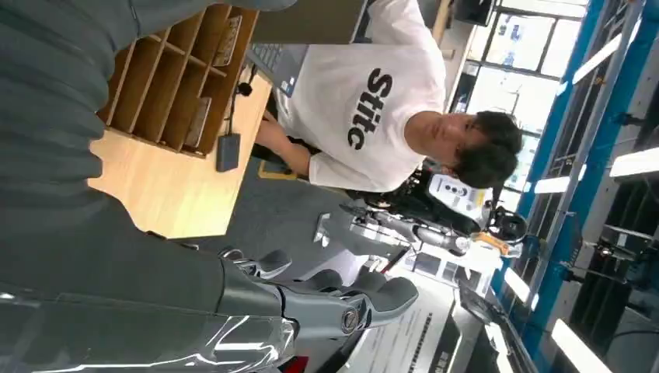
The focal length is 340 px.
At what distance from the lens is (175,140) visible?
0.377 m

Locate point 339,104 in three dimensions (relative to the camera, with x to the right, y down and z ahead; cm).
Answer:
(2.8, -25.4, 100.9)

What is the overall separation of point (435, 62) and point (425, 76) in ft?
0.176

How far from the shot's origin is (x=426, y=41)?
93.1 centimetres

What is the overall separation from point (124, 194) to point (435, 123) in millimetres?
738

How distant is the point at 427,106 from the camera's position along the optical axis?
0.958 m

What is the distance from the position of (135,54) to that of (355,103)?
712 mm

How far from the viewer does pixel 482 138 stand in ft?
2.698

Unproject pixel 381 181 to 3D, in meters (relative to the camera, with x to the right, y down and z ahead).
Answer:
(0.161, -0.024, 1.061)

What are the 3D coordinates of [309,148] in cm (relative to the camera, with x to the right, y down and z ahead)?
(-6.8, -13.7, 114.1)

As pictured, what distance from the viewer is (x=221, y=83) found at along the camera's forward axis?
401 millimetres

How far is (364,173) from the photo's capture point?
1.060 metres

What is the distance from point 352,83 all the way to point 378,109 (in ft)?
0.358

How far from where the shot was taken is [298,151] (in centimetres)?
108.6

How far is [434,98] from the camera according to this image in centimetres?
96.0

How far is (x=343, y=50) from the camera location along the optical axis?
97.6 cm
